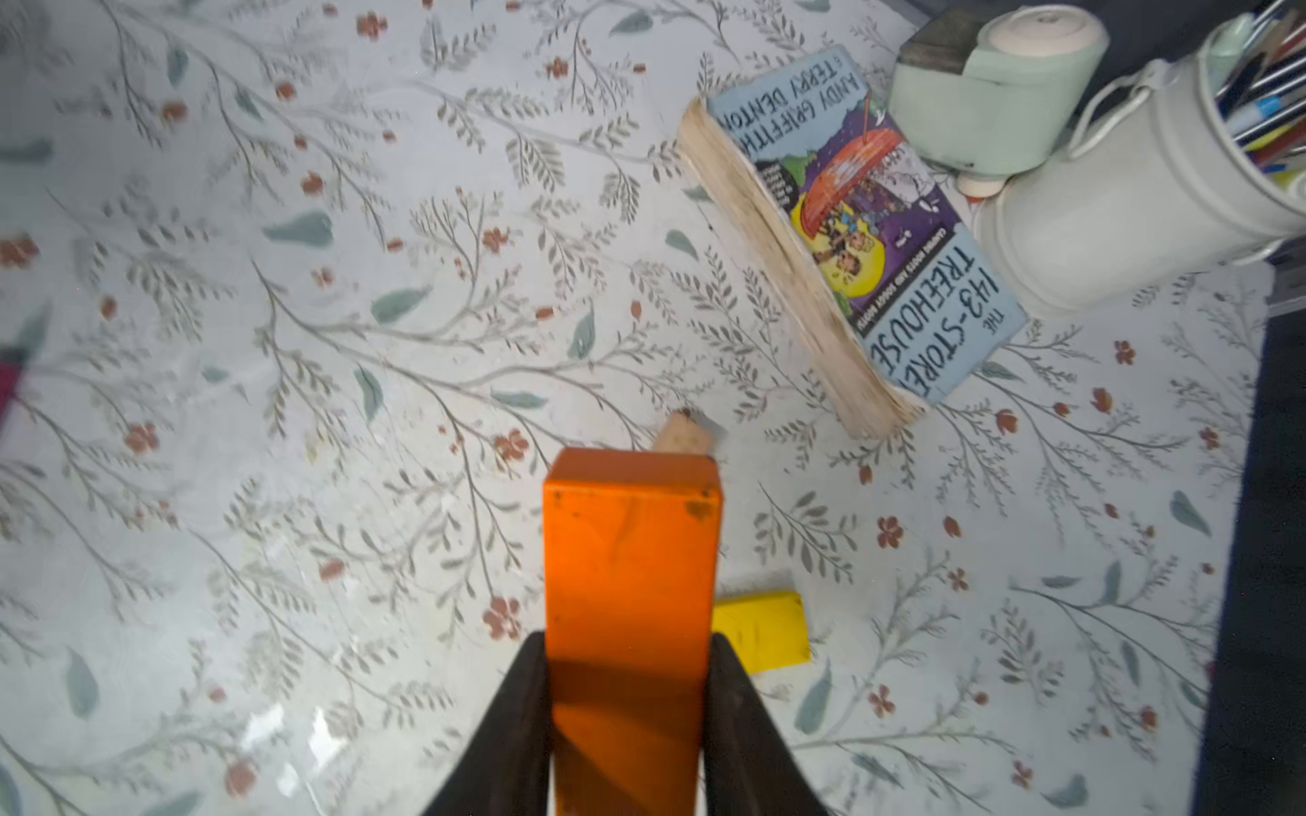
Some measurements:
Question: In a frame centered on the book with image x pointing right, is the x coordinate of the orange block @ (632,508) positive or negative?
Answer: negative

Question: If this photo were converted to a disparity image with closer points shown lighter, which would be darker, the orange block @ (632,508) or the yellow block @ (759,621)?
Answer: the yellow block

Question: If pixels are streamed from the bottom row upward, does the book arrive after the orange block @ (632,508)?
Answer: yes

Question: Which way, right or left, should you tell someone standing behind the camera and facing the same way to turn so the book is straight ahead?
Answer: right

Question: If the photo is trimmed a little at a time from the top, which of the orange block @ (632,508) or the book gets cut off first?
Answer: the book

